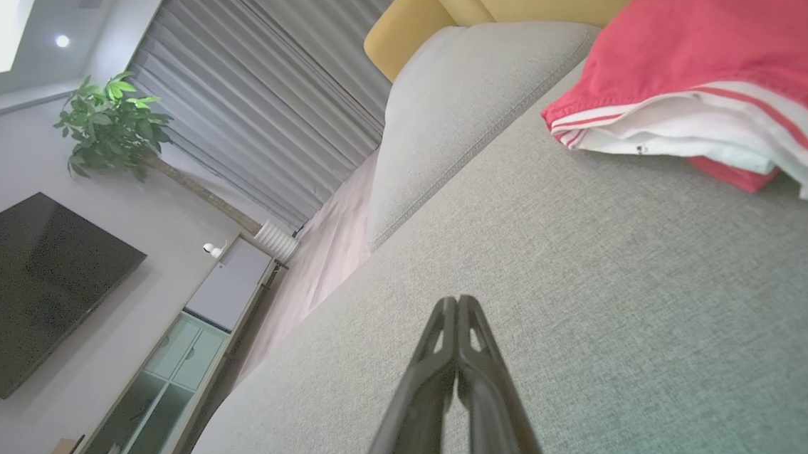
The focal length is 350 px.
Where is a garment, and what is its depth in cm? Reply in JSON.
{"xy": [744, 74], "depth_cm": 14.0}
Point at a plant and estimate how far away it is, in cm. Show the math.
Pixel: (110, 123)
Opposite edges: (109, 168), (116, 75)
Size in pixels = sqrt((116 - 109)**2 + (168 - 75)**2) = 93 px
Real size ~ 72.2 cm
Depth = focal length * real size / size in pixels = 350 * 72.2 / 93 = 271.7 cm
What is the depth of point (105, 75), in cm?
292.9
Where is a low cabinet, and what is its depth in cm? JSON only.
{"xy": [161, 373], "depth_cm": 184.8}
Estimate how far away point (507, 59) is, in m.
0.616
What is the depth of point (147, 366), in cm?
182.4
